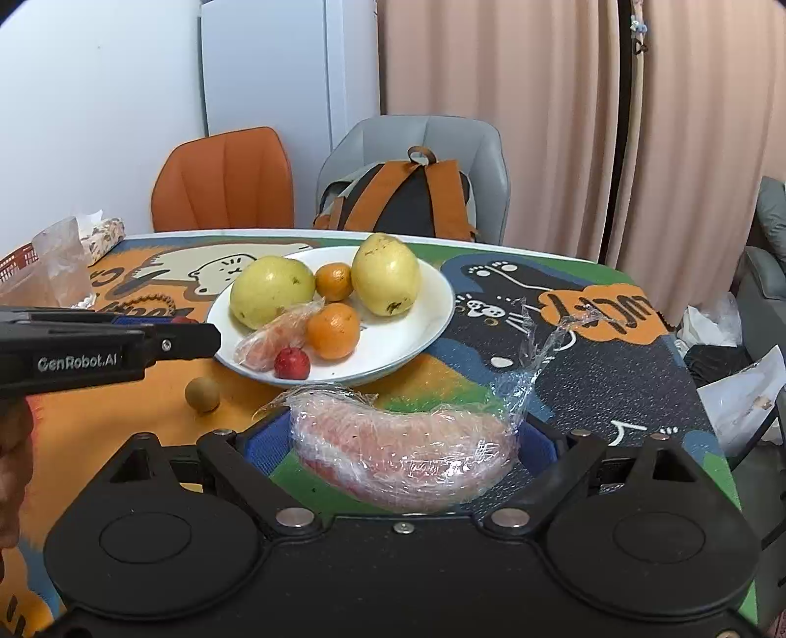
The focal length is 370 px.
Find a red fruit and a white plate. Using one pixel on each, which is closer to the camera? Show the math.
Red fruit: at (293, 364), depth ≈ 24.9 cm
White plate: at (388, 342), depth ≈ 29.7 cm
Depths: 24.9 < 29.7
Closer: red fruit
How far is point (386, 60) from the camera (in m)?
1.20
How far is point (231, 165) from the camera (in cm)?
99.4
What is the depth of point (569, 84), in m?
1.11
